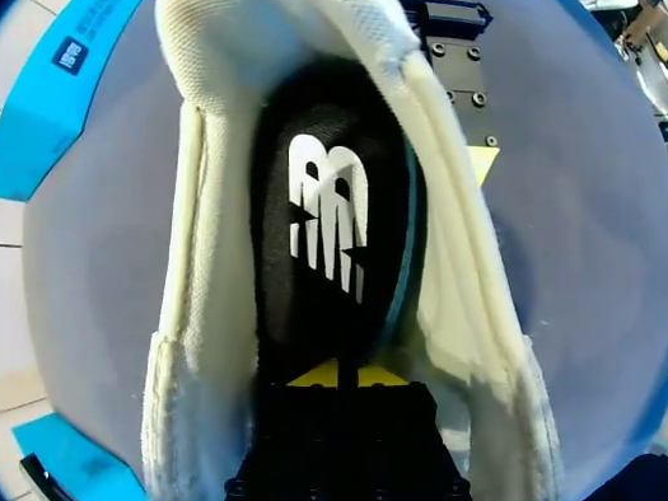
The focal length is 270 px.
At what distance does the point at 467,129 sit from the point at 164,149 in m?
0.195

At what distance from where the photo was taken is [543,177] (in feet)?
0.384

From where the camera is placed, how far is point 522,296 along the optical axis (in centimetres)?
11.8

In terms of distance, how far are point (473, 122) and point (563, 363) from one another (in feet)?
0.490

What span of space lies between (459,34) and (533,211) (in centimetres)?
10.0

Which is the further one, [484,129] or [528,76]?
[528,76]

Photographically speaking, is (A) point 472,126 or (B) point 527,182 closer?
(A) point 472,126

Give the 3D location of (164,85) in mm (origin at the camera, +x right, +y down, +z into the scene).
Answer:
(-151, -145, 169)

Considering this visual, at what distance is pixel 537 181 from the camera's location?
4.64 inches

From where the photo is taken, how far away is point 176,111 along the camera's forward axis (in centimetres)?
16.3

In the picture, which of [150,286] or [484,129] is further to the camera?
[150,286]

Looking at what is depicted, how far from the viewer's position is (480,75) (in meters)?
0.073

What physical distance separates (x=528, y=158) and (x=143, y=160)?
0.269 meters

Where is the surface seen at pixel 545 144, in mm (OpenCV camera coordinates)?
(127, -66, 117)

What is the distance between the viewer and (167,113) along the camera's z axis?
0.165 meters

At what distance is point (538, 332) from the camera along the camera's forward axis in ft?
0.374

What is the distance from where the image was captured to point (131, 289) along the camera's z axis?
0.162 meters
